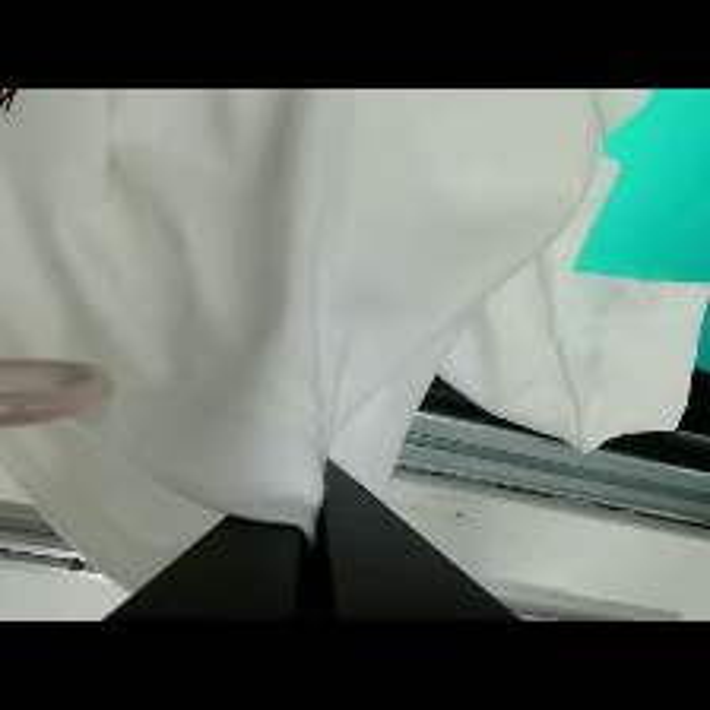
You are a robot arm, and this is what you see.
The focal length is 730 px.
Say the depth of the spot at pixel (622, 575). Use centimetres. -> Roughly 48.9 centimetres from the viewpoint.
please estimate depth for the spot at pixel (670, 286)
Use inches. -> I'd estimate 16.1 inches.
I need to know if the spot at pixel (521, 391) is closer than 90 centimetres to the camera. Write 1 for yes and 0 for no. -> 1
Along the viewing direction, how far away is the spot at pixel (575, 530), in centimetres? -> About 47.1 centimetres from the camera.
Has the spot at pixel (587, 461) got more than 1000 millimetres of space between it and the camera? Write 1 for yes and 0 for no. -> 0
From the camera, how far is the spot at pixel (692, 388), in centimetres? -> Looks like 44.4 centimetres.
